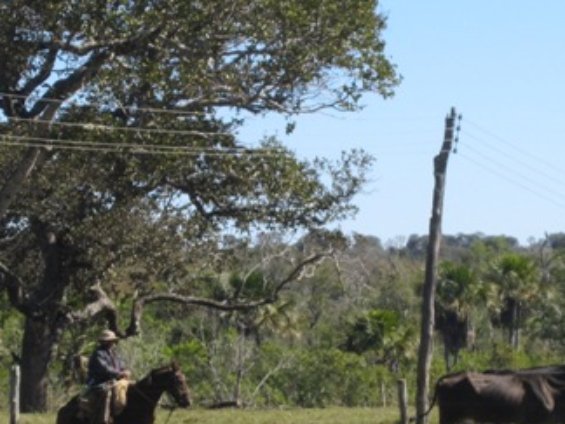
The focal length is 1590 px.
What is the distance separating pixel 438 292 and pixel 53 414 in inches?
1119

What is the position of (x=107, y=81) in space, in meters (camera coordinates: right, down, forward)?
(-3.33, -2.48, 30.65)

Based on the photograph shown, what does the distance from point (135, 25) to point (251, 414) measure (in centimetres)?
1571

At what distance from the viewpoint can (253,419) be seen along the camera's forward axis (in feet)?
130

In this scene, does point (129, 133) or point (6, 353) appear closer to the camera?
point (129, 133)

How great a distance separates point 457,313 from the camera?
66883 millimetres

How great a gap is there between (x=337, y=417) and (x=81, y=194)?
8.89m

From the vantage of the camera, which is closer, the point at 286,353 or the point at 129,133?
the point at 129,133

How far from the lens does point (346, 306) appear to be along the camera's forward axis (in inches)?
2990

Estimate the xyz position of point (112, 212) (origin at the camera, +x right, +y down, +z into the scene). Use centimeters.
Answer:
(-401, 1, 3781)

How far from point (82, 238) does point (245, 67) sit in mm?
8412

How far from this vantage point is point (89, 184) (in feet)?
119

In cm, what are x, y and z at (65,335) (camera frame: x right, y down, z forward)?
(-653, 373, 4795)

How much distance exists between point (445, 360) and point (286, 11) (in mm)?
35642

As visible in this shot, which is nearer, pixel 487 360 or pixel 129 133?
pixel 129 133

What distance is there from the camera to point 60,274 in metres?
40.7

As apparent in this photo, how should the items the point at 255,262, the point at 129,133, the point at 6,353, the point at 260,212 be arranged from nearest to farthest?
the point at 129,133
the point at 260,212
the point at 255,262
the point at 6,353

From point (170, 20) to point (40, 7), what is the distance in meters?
2.34

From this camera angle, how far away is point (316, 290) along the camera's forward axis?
77781 millimetres

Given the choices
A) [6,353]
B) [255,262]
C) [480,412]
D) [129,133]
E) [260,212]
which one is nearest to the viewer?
[480,412]

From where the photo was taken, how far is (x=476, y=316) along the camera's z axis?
70.1 metres

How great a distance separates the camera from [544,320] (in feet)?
226

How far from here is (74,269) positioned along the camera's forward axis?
40.4 metres
